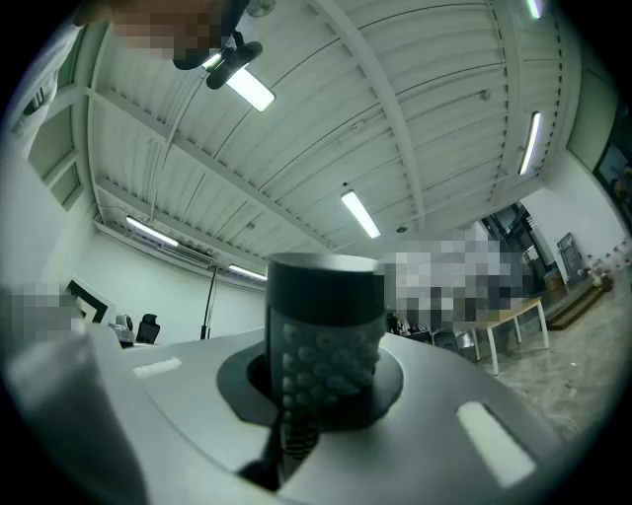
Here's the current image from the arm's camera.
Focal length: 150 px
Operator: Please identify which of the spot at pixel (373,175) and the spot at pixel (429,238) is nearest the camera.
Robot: spot at pixel (373,175)
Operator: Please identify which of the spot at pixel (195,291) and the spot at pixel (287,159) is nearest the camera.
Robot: spot at pixel (287,159)
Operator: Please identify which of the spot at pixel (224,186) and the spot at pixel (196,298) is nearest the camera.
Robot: spot at pixel (224,186)
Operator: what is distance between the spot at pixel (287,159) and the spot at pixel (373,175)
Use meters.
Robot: 1.12
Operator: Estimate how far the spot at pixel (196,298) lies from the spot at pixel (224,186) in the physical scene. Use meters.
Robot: 3.24
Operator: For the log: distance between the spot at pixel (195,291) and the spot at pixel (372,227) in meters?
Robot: 4.51
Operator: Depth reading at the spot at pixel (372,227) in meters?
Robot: 2.26
